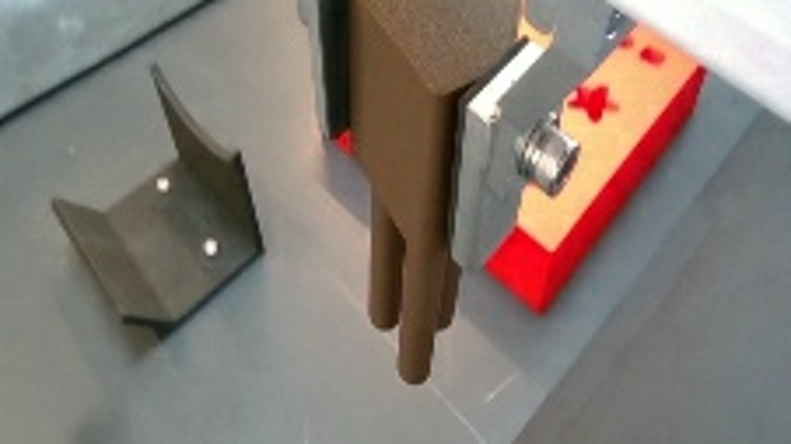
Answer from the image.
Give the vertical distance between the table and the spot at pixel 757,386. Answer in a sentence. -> Its height is 4.0 in.
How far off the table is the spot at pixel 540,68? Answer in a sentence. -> It's 9.4 in up.
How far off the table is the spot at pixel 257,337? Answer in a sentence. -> It's 0.0 in up.
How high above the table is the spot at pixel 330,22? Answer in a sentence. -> Its height is 9.1 in.
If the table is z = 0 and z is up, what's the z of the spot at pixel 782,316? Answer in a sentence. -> Its height is 3.8 in.
